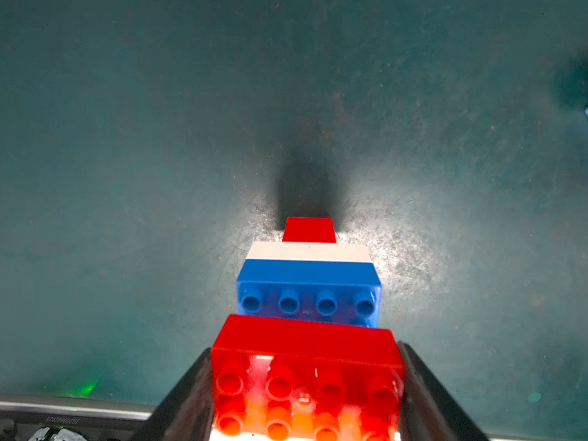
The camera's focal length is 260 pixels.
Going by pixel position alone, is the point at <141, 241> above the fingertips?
Yes.
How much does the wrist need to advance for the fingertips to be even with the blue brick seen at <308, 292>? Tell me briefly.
Around 0.022 metres forward.
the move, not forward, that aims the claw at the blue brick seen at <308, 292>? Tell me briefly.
Needs 0.002 metres right and 0.014 metres up to point at the blue brick seen at <308, 292>.
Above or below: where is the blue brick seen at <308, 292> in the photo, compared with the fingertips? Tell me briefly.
The blue brick seen at <308, 292> appears above the fingertips in the photo.
